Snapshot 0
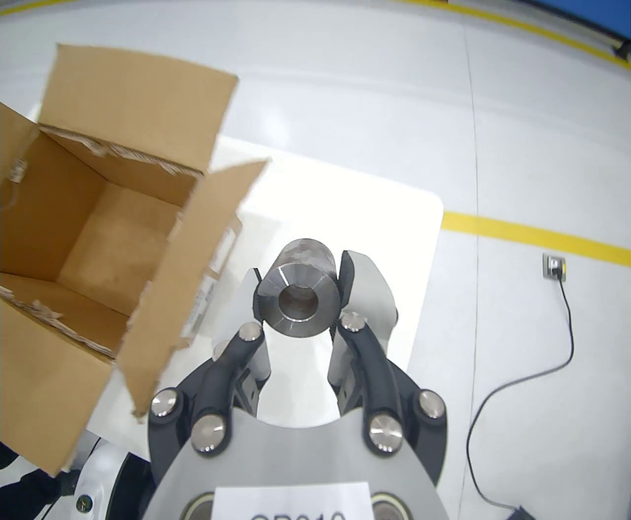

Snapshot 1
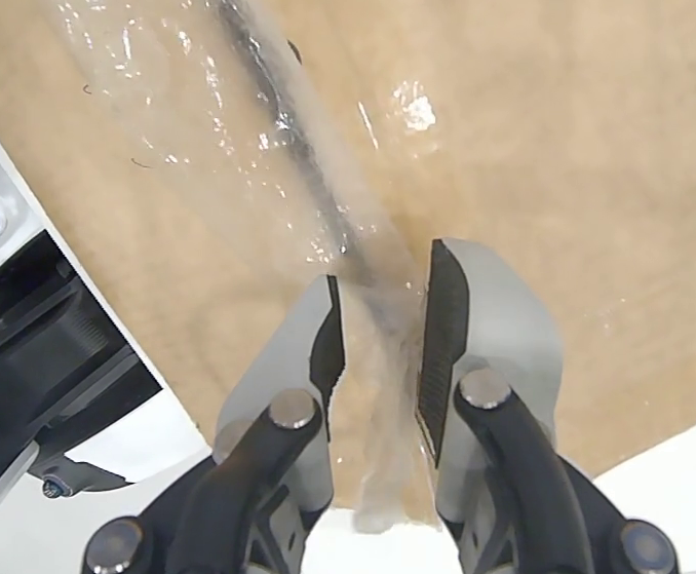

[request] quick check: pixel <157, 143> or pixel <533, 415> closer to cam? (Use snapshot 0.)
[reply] Pixel <157, 143>
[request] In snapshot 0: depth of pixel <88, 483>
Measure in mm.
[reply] 527 mm
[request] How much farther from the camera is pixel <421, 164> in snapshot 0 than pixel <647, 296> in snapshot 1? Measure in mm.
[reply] 938 mm
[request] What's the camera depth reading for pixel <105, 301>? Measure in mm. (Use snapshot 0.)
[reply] 419 mm
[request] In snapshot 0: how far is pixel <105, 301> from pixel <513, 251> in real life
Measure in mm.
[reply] 1393 mm
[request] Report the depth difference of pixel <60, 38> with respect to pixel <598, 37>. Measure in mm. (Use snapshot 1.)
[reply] 31 mm
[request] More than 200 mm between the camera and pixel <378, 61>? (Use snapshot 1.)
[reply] No
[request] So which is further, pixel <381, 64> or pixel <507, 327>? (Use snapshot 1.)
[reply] Pixel <381, 64>
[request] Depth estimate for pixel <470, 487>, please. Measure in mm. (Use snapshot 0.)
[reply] 771 mm
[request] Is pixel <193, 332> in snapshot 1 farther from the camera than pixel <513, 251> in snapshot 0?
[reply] No
